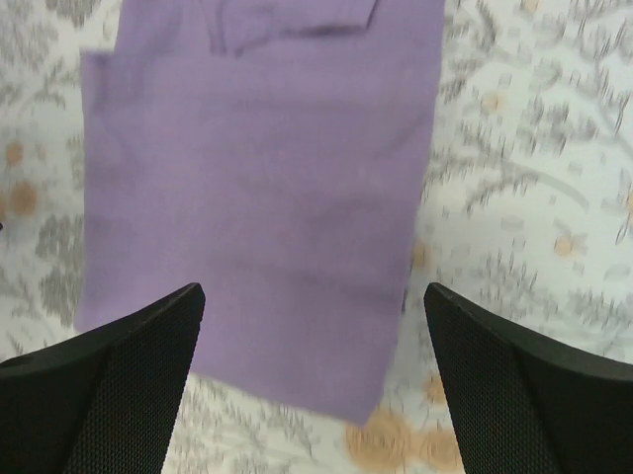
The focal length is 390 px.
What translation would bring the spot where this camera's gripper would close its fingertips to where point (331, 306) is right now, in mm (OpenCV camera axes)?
(11, 23, 100)

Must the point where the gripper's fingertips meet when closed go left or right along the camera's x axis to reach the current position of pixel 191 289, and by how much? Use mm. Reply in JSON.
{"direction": "left", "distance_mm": 43}

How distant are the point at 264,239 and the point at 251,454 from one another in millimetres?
152

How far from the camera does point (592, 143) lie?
0.20 m

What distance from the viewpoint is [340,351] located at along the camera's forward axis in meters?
0.25

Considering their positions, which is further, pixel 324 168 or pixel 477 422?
pixel 324 168

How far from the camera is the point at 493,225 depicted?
22.1 cm

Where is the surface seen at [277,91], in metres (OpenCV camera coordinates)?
(-0.026, -0.098, 0.253)

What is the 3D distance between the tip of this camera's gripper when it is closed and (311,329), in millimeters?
111

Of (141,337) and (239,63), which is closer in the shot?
(141,337)

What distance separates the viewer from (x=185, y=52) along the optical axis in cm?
27.0

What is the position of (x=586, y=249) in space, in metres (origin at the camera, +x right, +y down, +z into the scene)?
(0.146, 0.004, 0.208)

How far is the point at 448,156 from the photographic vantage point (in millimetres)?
226

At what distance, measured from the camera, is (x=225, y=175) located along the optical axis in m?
0.27

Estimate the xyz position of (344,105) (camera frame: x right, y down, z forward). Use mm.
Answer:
(17, -85, 241)

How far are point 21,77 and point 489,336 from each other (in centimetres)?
39.0

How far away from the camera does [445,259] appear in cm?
22.9

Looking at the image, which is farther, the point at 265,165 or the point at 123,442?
the point at 265,165

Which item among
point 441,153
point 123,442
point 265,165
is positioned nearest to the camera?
point 123,442

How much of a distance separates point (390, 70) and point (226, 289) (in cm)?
17.7

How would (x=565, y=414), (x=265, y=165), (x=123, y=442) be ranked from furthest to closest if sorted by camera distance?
(x=265, y=165), (x=123, y=442), (x=565, y=414)

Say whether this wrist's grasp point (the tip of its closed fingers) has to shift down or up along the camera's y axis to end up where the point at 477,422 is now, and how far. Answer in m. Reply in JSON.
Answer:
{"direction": "down", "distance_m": 0.028}

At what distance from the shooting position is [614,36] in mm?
200

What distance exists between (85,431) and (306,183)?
194 mm

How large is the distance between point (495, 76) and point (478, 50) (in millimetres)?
18

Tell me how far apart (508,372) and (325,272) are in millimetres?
169

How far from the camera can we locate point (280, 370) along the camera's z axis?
261 millimetres
